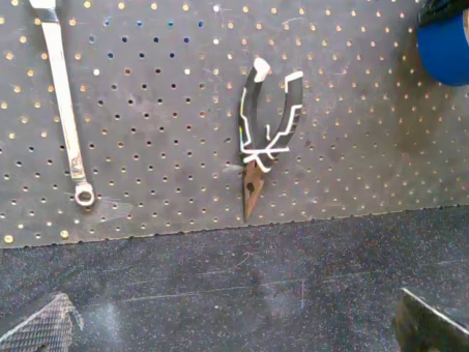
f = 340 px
**Question:** Is the gripper going to be short of the tape roll even after moving 100 millimetres in the direction it points? Write 1 for yes and 0 for no.
**Answer:** 1

**Question:** The wrench — how far ahead of the fingertips along the approach axis?
**Answer:** 216 millimetres

**Question:** Give me the side offset to the pliers seen at (x=263, y=145), measured from the fingertips.
**Answer:** right 22 millimetres

**Question:** Compute the x-y correction (tool frame, no approach) needed to point the gripper at the tape roll.
**Answer:** right 192 millimetres and up 45 millimetres

